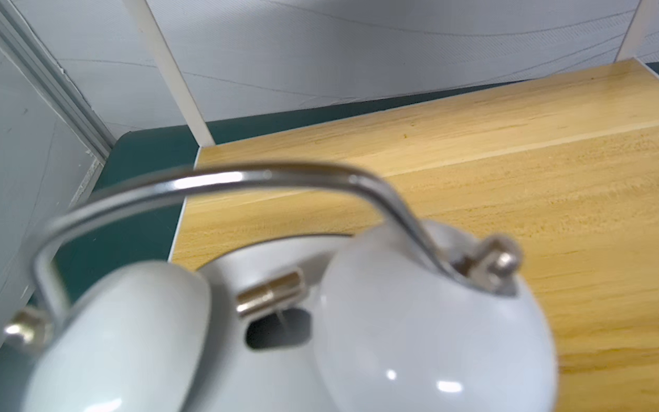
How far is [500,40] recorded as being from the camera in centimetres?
48.3

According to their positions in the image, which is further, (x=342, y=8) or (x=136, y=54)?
(x=136, y=54)

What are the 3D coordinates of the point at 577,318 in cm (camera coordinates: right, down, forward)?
(10.0, 4.3, 14.7)

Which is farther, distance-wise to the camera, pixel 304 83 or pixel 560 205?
pixel 304 83

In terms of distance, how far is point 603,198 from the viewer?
180mm

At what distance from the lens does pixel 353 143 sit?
0.779 feet

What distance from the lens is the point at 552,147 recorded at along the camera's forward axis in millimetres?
206

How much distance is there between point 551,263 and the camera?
0.537 feet

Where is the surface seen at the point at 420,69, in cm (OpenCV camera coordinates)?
(12.4, -17.7, 51.0)

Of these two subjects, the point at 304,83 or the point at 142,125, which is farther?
the point at 142,125

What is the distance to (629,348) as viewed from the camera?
0.14m

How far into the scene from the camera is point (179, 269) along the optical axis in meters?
0.07

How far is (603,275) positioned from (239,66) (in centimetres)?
47.9

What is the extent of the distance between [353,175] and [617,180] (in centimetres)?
18.5

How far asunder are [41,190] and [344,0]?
1.584 ft

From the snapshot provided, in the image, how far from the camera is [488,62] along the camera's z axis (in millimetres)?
503

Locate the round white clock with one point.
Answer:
(292, 378)

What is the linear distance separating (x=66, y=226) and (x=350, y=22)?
469mm

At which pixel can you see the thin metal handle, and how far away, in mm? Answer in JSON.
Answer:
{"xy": [215, 182], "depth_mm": 59}
